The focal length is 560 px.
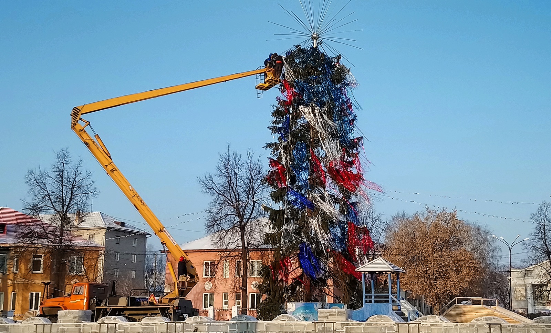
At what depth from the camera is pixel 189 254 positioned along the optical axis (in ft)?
155

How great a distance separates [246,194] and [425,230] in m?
14.2

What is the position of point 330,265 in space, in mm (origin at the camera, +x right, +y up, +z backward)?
(2889, -5189, -29453)

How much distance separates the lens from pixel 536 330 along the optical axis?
15.6m

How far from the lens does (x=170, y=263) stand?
28453mm

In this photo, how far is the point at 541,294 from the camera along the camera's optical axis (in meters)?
49.7

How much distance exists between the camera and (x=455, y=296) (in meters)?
46.9

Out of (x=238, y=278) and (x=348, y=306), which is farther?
(x=238, y=278)

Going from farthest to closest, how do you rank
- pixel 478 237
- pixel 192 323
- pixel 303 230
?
pixel 478 237
pixel 303 230
pixel 192 323

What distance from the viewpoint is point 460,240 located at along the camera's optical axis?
141 feet

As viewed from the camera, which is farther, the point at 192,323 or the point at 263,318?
the point at 263,318

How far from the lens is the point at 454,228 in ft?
142

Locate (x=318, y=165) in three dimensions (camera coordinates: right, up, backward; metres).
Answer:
(2.28, 0.05, -30.03)

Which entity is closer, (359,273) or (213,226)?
(359,273)

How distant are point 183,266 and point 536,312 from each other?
46433 mm

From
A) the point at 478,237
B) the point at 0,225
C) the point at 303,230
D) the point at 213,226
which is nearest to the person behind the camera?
the point at 303,230

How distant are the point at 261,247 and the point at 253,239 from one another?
0.92m

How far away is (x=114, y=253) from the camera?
5700cm

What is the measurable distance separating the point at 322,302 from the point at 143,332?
14095 millimetres

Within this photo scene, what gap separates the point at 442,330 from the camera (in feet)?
52.8

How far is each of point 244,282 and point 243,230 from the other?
147 inches

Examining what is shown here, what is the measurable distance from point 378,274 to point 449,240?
17.2 meters

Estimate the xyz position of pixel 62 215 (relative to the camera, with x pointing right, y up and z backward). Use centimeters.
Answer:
(-1592, -364, -4184)
